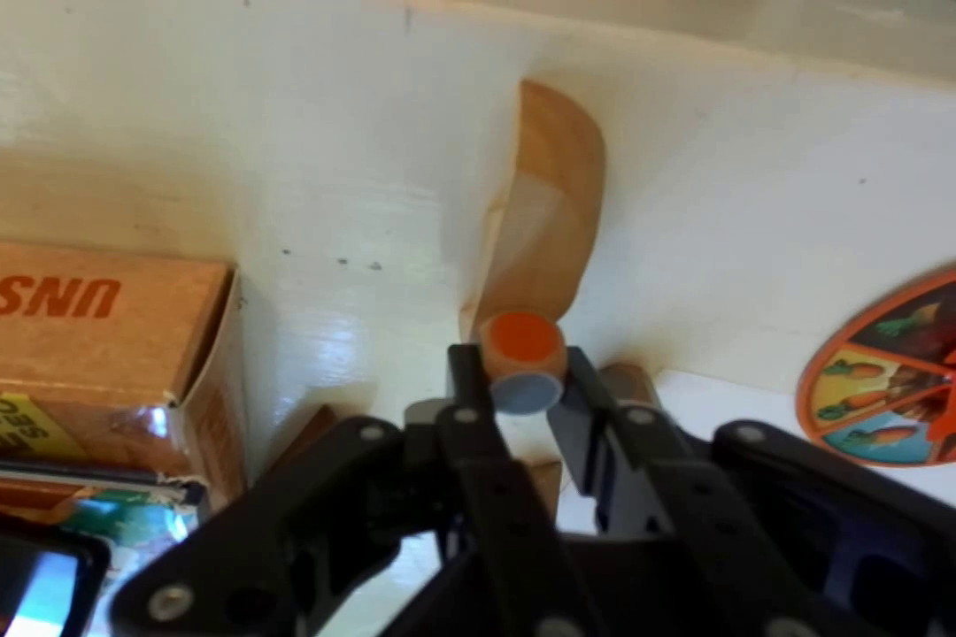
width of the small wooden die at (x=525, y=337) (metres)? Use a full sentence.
Measured across, the small wooden die at (x=525, y=337) comes to 0.019 metres.
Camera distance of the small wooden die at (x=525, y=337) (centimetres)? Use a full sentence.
The depth of the small wooden die at (x=525, y=337) is 15.1 centimetres.
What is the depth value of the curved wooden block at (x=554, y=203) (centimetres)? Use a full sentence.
The depth of the curved wooden block at (x=554, y=203) is 13.9 centimetres.
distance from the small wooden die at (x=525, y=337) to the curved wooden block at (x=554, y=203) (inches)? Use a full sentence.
The estimated distance from the curved wooden block at (x=554, y=203) to the small wooden die at (x=525, y=337) is 1.2 inches.
